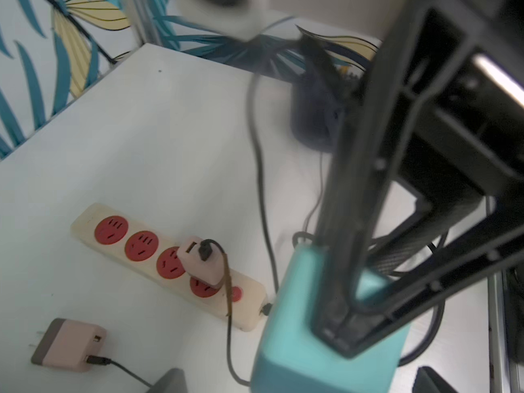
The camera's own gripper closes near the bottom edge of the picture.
Q1. lateral offset of the pink adapter @ [201, 263] from the end effector's fingertips. Report lengths in centimetres.
A1. left by 9.2

Q2. How far must the end effector move forward until its tips are level with the pink adapter @ [201, 263] (centimetres)?
A2. 15.3

